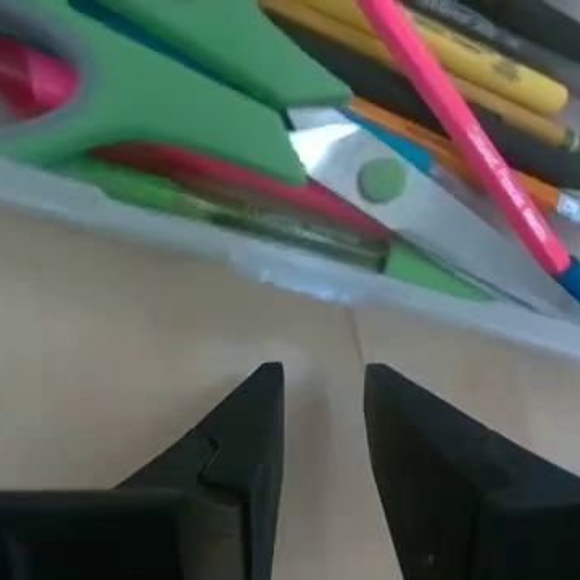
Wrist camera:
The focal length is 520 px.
<question>Project the fingertip-to-pink pencil at pixel <519, 208> vector onto the approach axis: how long is it (inches)? Tell me briefly.</question>
<answer>Approx. 0.6 in.</answer>
<question>Sideways adjustment for the pink pencil at pixel <519, 208> (inches)? Tell me briefly.</question>
<answer>About 1.6 in right, I think.</answer>
<question>Relative to my gripper, is the orange pencil at pixel <551, 198> on the left or the right? Tell me briefly.</question>
<answer>Right!</answer>
<question>How far does the arm still need to advance before the fingertips are even with the orange pencil at pixel <551, 198> (inches)? Tell me briefly.</question>
<answer>1.4 in more.</answer>
